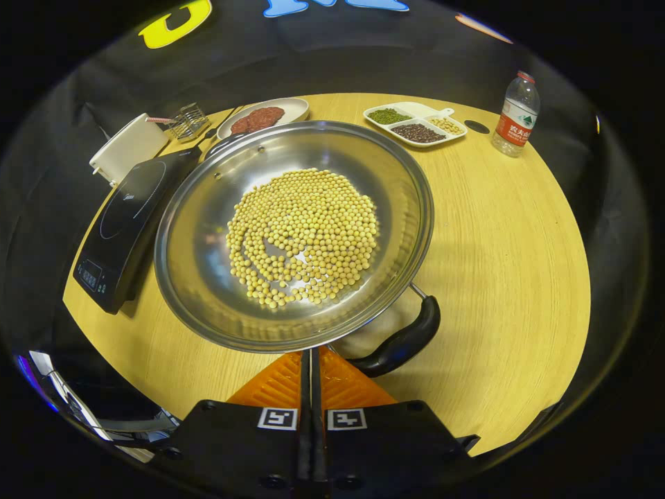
Point (136, 353) or the black induction cooktop @ (128, 222), farther from camera? The black induction cooktop @ (128, 222).
What is the Euclidean distance between the black induction cooktop @ (128, 222) and point (297, 204)? 29.4 centimeters.
Would you say point (240, 121) or point (470, 235) is farther from the camera? Point (240, 121).
